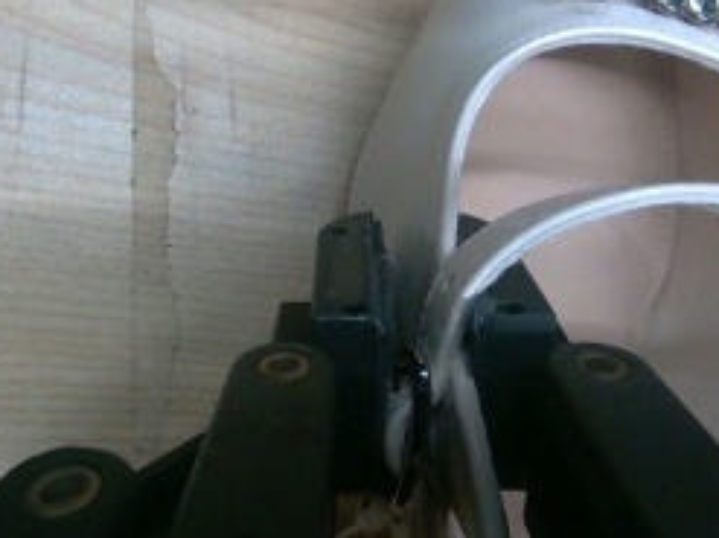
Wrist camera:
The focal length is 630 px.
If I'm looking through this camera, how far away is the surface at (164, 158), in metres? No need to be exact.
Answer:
Around 0.13 metres
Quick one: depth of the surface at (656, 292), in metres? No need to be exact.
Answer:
Around 0.16 metres
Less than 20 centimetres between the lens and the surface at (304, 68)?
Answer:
Yes
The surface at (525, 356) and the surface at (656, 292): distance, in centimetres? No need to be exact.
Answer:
Around 10 centimetres
